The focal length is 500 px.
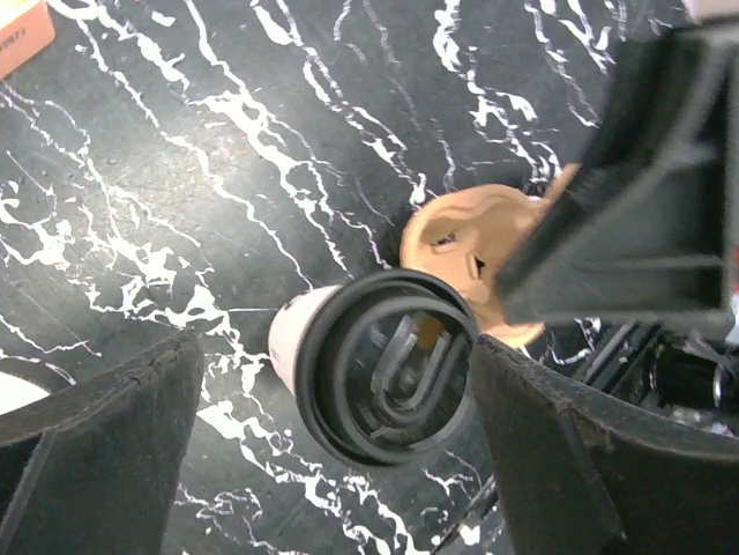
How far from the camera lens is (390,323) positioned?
204 mm

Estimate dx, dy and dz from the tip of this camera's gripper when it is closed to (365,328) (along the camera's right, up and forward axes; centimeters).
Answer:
(0.9, -0.1, 4.5)

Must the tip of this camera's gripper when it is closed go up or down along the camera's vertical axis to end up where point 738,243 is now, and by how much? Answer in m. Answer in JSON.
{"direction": "up", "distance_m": 0.031}

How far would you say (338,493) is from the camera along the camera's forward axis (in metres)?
0.325

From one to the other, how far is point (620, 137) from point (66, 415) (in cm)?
21.9

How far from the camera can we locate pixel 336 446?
203 millimetres

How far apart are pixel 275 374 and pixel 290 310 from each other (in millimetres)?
48

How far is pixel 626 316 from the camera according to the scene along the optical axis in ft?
0.665

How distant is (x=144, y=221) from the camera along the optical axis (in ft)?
0.895

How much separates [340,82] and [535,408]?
27.3 centimetres

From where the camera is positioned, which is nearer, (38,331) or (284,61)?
(38,331)

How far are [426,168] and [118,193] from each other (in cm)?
19.9

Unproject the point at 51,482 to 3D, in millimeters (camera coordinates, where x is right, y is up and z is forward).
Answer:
(-47, -30, 70)

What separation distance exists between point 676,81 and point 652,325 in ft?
1.100

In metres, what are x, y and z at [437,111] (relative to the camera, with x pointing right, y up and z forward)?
(0.047, 0.117, 0.355)

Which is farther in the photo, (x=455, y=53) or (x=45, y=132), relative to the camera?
(x=455, y=53)

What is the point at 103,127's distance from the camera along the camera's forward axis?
0.863 feet

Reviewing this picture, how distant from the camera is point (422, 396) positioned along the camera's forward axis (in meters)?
0.210

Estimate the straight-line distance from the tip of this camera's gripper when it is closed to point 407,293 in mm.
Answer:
62

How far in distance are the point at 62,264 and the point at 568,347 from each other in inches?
14.35

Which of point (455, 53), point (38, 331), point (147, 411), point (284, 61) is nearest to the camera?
point (147, 411)

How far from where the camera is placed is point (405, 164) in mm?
344

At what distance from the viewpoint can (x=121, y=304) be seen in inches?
10.55

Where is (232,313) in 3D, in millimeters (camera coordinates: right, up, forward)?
(-82, -22, 294)

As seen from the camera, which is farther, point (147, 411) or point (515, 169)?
point (515, 169)

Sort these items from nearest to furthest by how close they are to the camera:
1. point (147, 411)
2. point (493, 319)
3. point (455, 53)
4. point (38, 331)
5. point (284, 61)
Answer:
point (147, 411), point (38, 331), point (284, 61), point (493, 319), point (455, 53)

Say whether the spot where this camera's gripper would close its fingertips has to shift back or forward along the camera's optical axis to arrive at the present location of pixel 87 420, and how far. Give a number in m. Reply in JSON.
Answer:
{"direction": "back", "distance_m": 0.068}
